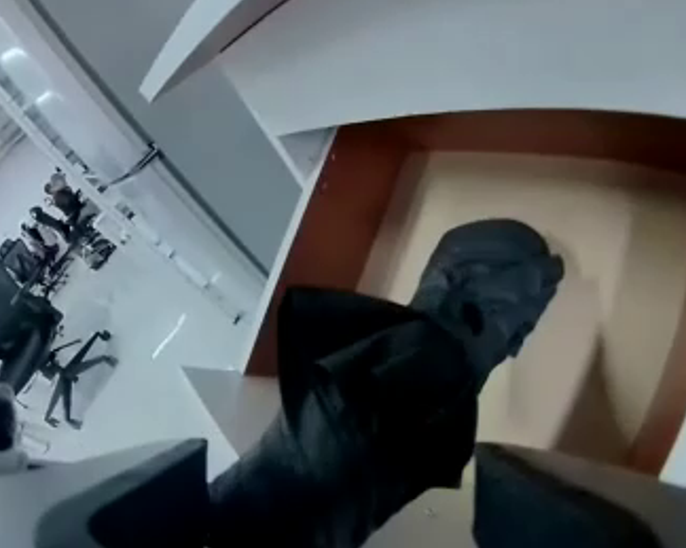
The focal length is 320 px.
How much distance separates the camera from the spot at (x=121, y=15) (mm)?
~346 millimeters
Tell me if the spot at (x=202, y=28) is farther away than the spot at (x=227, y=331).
nope
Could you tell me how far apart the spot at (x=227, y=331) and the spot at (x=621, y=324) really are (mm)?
~1319 millimeters
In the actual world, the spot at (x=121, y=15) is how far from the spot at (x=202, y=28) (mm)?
~472 millimeters
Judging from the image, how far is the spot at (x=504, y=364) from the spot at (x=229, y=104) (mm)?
~565 millimeters
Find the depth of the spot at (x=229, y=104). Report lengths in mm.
~508 millimeters
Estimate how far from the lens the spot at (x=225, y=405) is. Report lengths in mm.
~216 millimeters
